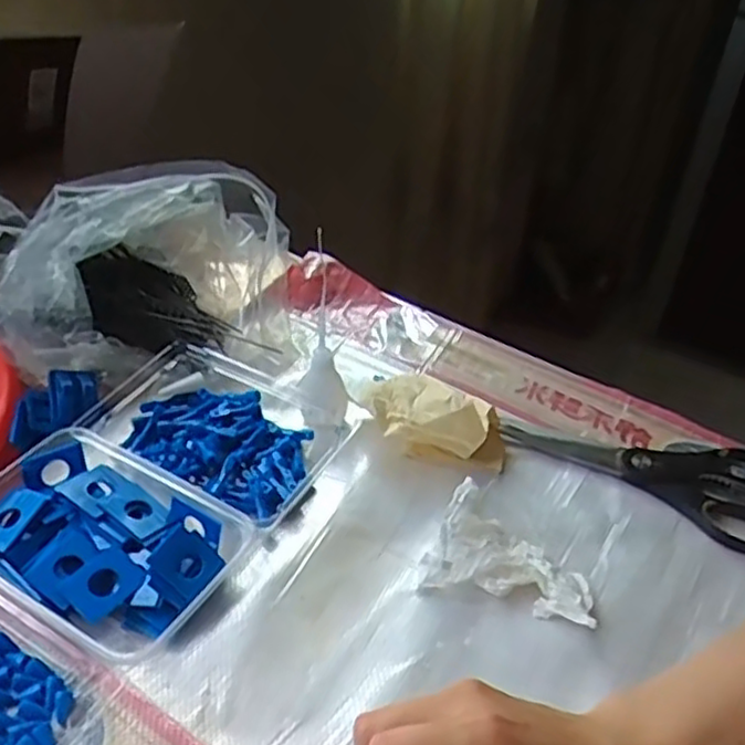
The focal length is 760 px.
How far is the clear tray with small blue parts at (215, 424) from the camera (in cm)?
55.0
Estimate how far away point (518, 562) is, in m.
0.443
